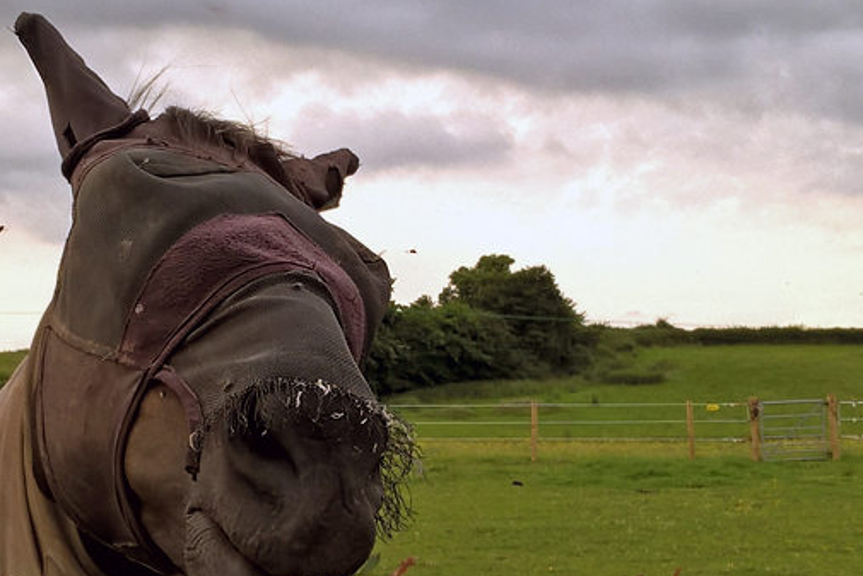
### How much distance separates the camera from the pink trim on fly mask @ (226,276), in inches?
65.7 inches

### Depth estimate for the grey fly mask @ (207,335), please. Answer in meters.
1.658 meters

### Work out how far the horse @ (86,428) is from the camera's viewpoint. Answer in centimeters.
169.9 centimeters

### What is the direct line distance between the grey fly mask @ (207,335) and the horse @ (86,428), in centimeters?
19.6 centimeters

